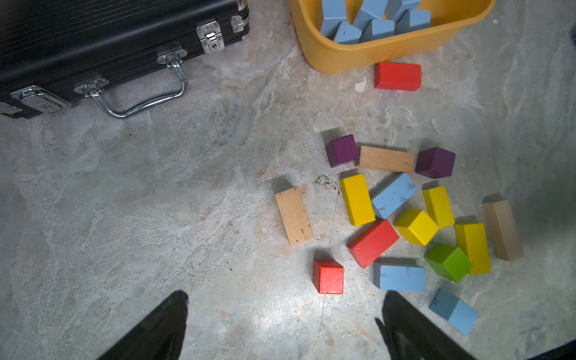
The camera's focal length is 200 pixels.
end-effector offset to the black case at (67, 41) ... left by 8.5 in; up by 4.5 in; forward by 6.9 in
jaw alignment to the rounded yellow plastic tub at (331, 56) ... right by 2.2 in; up by 4.2 in
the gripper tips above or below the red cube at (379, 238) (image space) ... below
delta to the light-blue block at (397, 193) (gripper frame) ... right by 5.8 in; down by 1.7 in; forward by 6.7 in
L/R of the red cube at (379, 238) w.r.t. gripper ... right
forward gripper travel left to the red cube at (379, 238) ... 5.5 in
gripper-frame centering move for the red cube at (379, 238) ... right by 4.8 in; down by 3.4 in
